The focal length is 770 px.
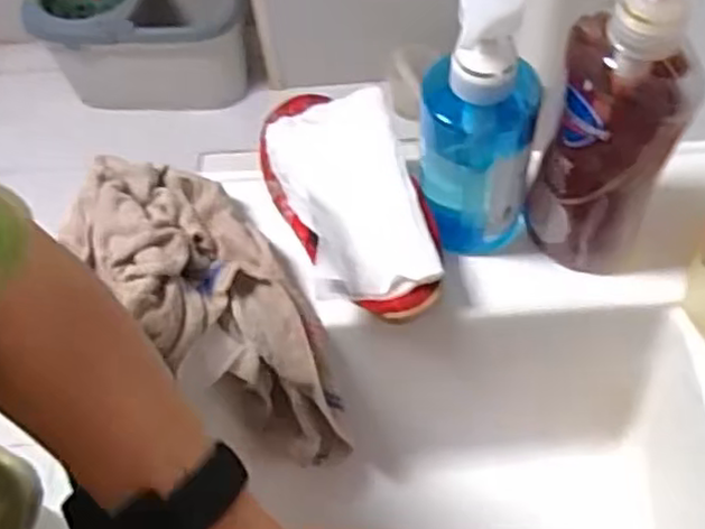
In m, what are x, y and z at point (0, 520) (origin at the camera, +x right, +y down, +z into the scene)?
(-0.158, 0.115, 0.360)

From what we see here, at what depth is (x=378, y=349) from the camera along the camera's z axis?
50.7 cm

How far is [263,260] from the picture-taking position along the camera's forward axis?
0.488m

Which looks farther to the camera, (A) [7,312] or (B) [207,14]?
(B) [207,14]

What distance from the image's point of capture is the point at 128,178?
0.500 m

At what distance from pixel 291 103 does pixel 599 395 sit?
29.7 cm

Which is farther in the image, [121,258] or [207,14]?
[207,14]

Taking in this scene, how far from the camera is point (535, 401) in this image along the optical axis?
54.3 cm

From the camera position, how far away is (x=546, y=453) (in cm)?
56.5

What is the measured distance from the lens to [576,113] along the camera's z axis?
16.14 inches

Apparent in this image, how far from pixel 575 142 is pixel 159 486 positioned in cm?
27.8

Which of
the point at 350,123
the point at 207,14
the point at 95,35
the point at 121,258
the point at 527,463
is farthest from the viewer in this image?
the point at 207,14

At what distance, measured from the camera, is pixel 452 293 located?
0.503 m

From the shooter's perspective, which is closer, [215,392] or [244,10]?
[215,392]

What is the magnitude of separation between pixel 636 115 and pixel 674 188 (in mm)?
176

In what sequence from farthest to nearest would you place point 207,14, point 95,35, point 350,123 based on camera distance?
point 207,14 → point 95,35 → point 350,123

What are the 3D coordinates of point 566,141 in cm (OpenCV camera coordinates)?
(12.2, -7.0, 42.9)

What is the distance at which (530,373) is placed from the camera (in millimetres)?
528

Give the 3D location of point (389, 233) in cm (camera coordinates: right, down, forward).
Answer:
(2.3, -1.9, 47.7)

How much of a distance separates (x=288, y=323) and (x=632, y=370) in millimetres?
236

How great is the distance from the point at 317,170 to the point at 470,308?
133mm

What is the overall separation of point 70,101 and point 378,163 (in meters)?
1.393

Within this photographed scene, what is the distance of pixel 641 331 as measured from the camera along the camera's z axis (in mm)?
498
